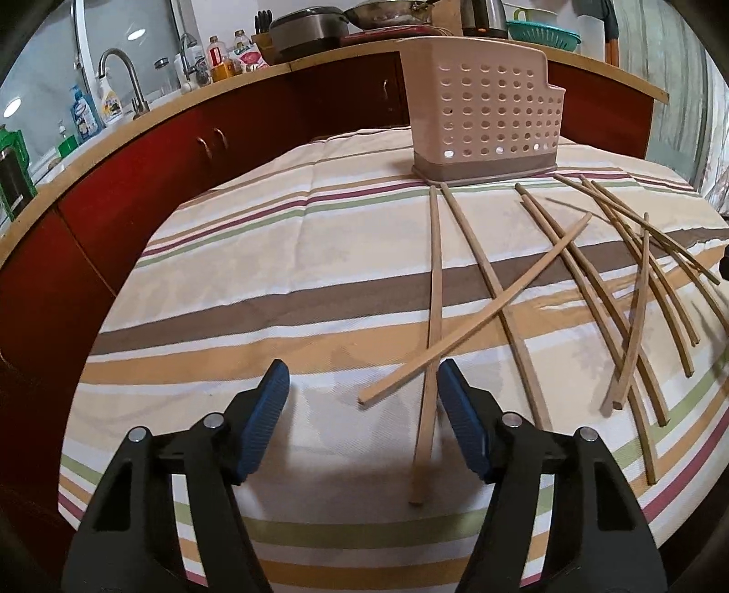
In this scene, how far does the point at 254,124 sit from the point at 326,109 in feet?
0.83

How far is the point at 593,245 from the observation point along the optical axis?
0.556ft

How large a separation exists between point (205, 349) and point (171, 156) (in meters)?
0.56

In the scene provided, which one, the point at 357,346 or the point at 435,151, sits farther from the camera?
the point at 435,151

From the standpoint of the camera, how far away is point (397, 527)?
86mm

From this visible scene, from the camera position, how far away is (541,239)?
0.599ft

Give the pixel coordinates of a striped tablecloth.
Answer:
(255,274)

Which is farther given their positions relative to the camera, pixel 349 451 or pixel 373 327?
pixel 373 327

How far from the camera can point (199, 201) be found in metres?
0.35

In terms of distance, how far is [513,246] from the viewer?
182mm

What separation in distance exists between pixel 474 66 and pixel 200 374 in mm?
311

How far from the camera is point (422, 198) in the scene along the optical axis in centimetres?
23.9

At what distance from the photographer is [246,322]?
6.82 inches

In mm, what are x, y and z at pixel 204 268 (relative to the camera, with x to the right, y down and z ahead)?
(-147, -26, 227)

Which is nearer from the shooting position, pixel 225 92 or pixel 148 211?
pixel 148 211

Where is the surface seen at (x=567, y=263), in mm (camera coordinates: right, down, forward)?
(145, -23, 161)

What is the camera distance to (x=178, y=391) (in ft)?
0.47

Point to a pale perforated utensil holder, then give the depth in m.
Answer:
(483,114), 0.199 m

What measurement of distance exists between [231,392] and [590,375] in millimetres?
198
